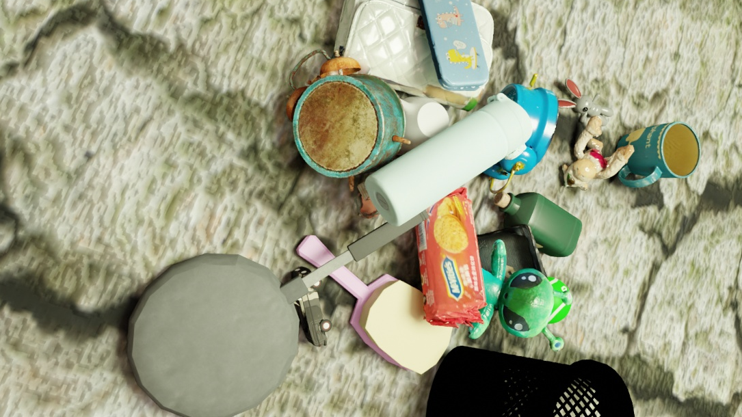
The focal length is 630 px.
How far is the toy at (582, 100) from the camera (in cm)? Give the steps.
Edges: (565, 81), (612, 116)
True size across the line of sight ≈ 8.8 cm
Size in the image = √((612 - 565)² + (116 - 81)²) = 59 px
Depth = focal length × true size / size in the image = 630 × 8.8 / 59 = 94.0 cm
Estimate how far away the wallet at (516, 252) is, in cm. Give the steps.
Edges: (479, 252), (539, 252)
True size across the line of sight ≈ 8.2 cm
Size in the image = 539 - 479 = 60 px
Depth = focal length × true size / size in the image = 630 × 8.2 / 60 = 86.1 cm
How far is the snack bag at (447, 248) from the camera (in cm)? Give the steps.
Edges: (454, 190), (469, 326)
True size across the line of sight ≈ 16.8 cm
Size in the image = √((469 - 454)² + (326 - 190)²) = 137 px
Depth = focal length × true size / size in the image = 630 × 16.8 / 137 = 77.3 cm
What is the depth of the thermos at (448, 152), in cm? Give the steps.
Edges: (376, 208), (526, 111)
True size across the line of sight ≈ 20.5 cm
Size in the image = √((526 - 376)² + (208 - 111)²) = 179 px
Depth = focal length × true size / size in the image = 630 × 20.5 / 179 = 72.2 cm
